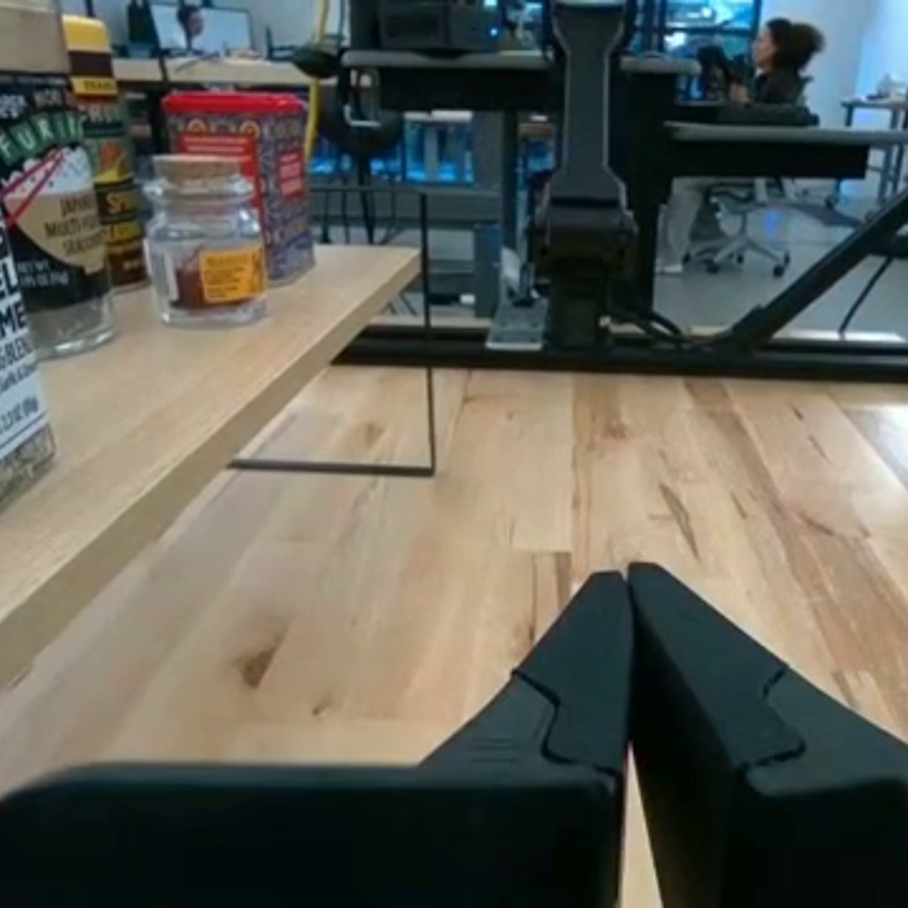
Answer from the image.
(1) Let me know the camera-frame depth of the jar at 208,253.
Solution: 30.5 centimetres.
